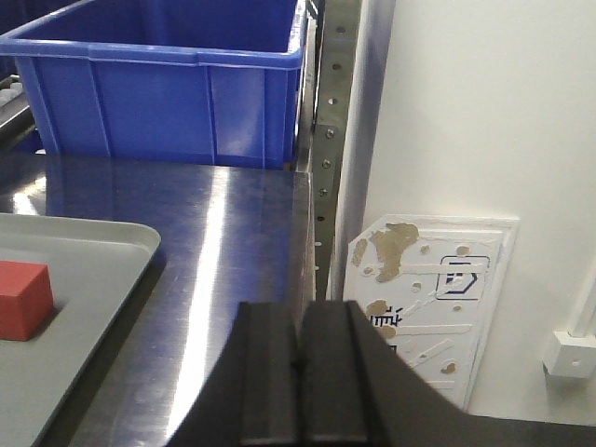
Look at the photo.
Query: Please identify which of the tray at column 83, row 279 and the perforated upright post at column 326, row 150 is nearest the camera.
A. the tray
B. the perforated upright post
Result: A. the tray
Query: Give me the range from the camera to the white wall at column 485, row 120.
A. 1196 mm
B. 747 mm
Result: B. 747 mm
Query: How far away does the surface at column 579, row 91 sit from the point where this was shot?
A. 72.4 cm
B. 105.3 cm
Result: A. 72.4 cm
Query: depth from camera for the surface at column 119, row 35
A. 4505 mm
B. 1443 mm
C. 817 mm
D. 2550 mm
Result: C. 817 mm
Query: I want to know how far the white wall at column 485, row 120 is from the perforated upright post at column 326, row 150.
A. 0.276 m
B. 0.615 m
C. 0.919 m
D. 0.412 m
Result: A. 0.276 m
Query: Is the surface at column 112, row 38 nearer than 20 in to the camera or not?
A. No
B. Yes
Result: A. No
